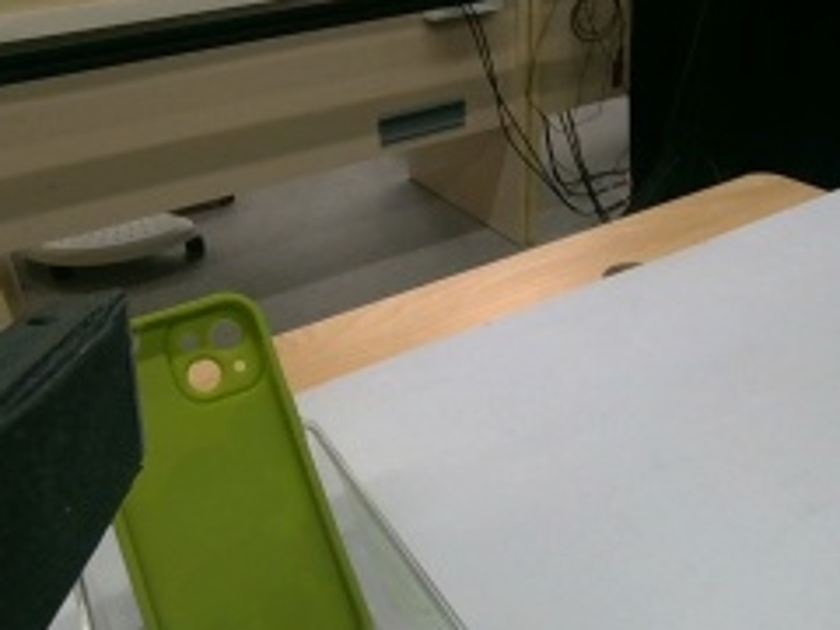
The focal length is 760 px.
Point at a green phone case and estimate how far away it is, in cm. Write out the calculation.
Location: (239, 519)
Opposite edges: (120, 539), (316, 473)
Size in the image = sqrt((316 - 120)^2 + (539 - 473)^2) = 207 px
Actual size: about 7.5 cm
Depth = focal length * actual size / size in the image = 760 * 7.5 / 207 = 27.5 cm
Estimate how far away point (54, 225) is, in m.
1.371
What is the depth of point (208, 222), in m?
2.197
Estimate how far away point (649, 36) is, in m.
1.475
